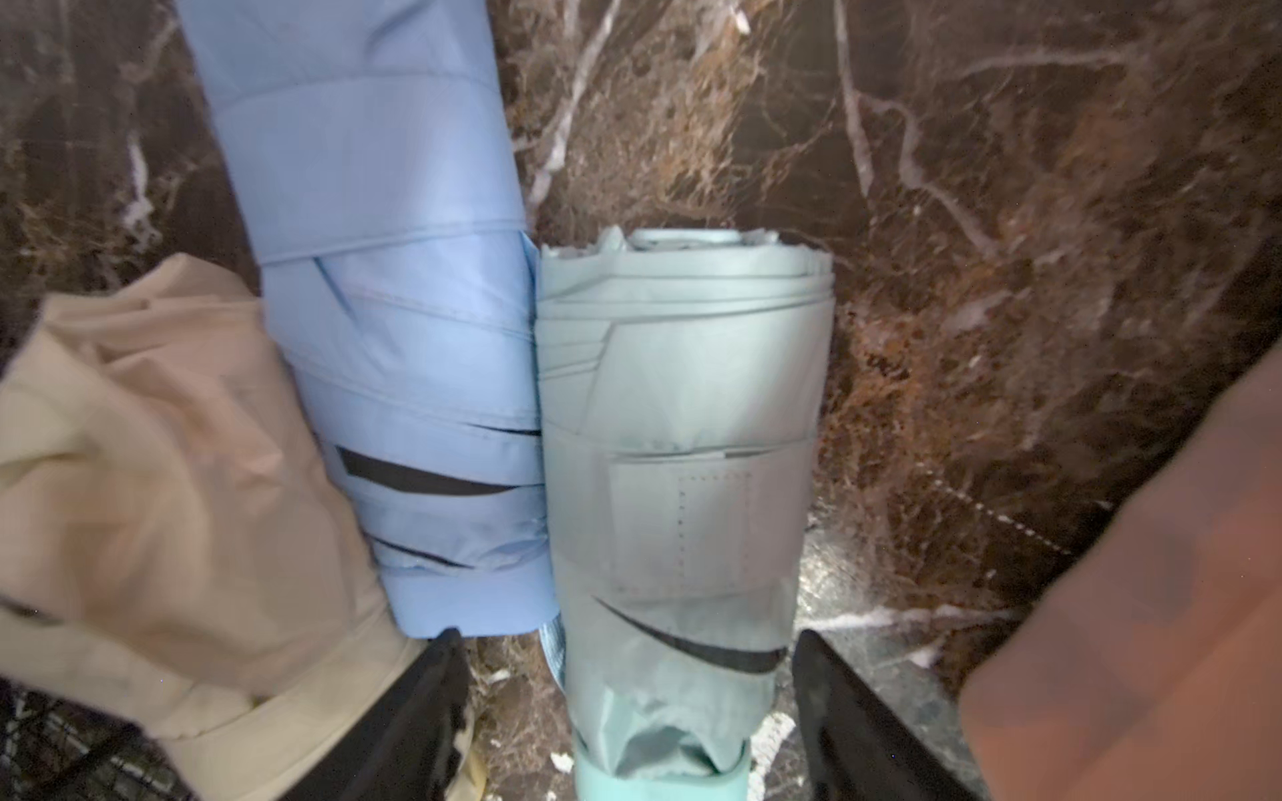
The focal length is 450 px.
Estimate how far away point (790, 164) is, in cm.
11.4
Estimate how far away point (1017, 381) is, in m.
0.119
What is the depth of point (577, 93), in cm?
11.6
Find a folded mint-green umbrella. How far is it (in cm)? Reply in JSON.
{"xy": [680, 485], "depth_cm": 9.3}
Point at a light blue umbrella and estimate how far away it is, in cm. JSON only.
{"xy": [403, 346], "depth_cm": 9.7}
